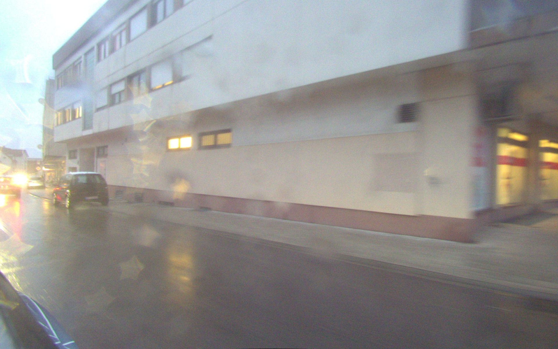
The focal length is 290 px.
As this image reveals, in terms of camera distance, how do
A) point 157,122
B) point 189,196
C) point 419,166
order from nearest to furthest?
point 419,166
point 189,196
point 157,122

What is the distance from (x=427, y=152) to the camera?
6423 millimetres

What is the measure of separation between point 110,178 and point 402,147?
58.7 ft

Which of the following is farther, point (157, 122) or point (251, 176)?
point (157, 122)

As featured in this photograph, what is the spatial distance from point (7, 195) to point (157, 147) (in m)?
14.5

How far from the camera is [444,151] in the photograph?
6202 millimetres

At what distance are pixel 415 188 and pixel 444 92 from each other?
2.10 metres

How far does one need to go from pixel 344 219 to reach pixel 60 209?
12326 millimetres

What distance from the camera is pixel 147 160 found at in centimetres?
1522

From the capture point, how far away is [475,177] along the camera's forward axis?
585 centimetres

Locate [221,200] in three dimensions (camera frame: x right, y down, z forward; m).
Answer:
(-2.06, 1.01, 11.18)

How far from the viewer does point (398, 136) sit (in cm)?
684

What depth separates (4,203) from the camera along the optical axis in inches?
791

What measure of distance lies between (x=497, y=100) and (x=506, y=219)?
10.7 ft

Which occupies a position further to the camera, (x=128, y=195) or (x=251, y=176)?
(x=128, y=195)

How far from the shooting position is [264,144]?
9.67 metres

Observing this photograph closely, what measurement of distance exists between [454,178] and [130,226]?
15764 mm

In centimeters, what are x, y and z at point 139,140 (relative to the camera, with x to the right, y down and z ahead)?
(-742, -177, 1590)

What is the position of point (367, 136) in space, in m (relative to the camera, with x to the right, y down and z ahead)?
(2.35, -0.90, 7.36)

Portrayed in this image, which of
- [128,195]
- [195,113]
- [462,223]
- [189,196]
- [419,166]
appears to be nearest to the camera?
[462,223]

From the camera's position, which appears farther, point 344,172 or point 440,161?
point 344,172

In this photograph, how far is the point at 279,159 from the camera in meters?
9.24

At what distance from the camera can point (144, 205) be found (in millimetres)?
14358
